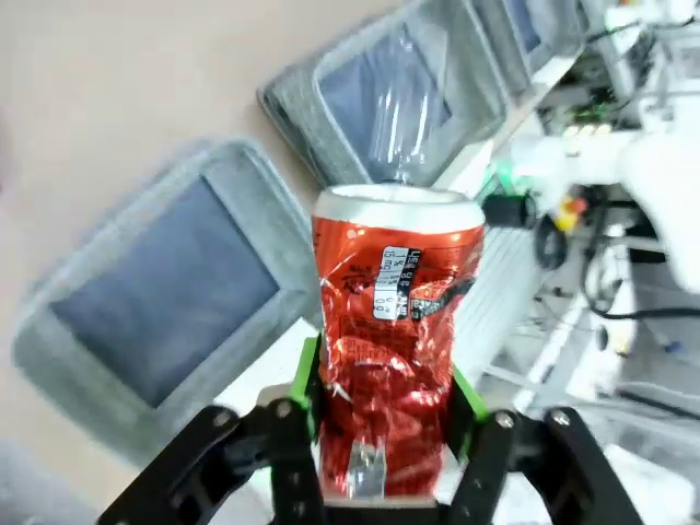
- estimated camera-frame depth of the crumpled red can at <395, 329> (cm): 11.1
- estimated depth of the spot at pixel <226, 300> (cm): 42.2
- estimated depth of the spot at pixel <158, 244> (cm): 37.2
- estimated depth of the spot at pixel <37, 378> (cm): 24.1
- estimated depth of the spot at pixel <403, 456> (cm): 12.2
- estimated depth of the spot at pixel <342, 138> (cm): 35.8
